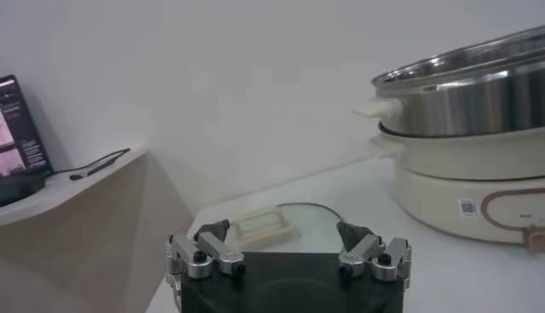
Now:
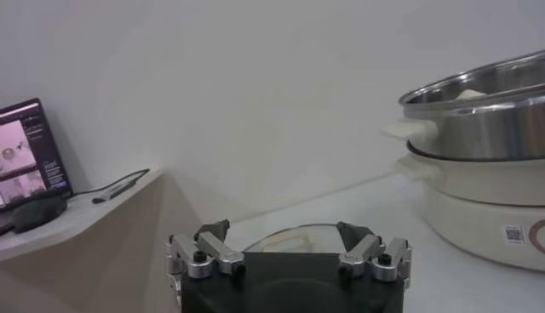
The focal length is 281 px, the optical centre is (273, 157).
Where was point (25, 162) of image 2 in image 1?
[2, 141]
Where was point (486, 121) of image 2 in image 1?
[449, 97]
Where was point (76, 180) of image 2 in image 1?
[56, 159]
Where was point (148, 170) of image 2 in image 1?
[129, 149]
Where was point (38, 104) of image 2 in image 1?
[14, 81]
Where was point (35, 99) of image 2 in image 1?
[10, 76]
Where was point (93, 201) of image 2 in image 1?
[71, 177]
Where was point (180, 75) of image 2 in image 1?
[161, 54]
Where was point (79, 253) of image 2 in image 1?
[61, 233]
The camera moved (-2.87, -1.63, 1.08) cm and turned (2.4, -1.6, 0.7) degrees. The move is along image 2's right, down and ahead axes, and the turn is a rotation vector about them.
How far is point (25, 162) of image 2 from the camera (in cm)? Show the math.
Same point in image 1: (2, 141)
Lens distortion: small
Corrected for the turn = (2, 141) rotated by (-2.4, 1.6, -0.7) degrees = (17, 156)
Shift in x = 17 - 25 = -8 px, too small to triangulate
Estimated depth ≈ 68.4 cm
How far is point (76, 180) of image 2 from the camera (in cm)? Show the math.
Same point in image 1: (56, 159)
Lens distortion: small
Corrected for the turn = (56, 159) rotated by (-2.4, 1.6, -0.7) degrees = (68, 173)
Shift in x = 68 - 76 = -8 px, too small to triangulate
Estimated depth ≈ 72.9 cm
